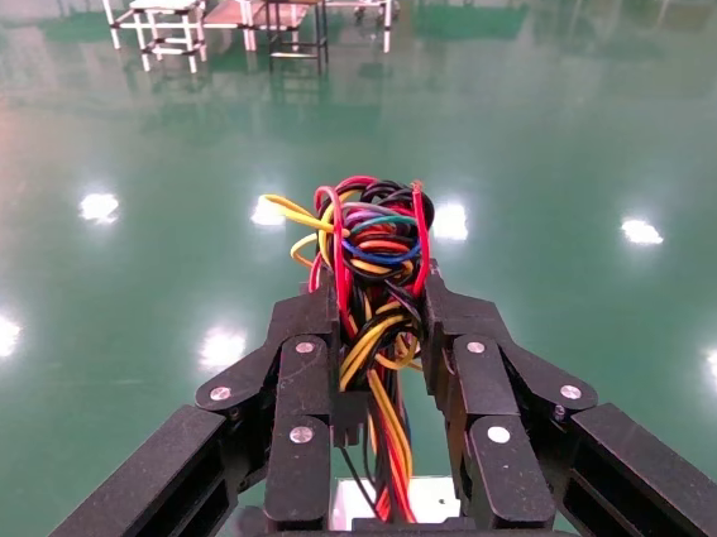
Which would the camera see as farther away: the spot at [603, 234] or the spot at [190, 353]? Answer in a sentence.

The spot at [603, 234] is the farther one.

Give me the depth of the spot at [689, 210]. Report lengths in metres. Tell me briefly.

Close to 2.42 metres.

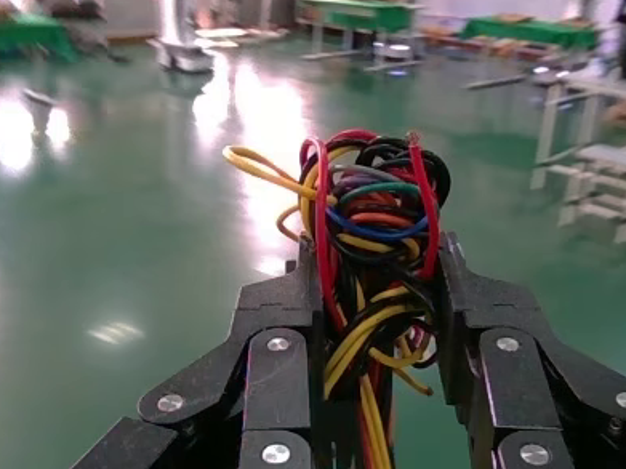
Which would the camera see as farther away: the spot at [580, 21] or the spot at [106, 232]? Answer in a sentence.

The spot at [580, 21] is the farther one.

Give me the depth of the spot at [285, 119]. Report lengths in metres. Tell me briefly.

Close to 5.19 metres.

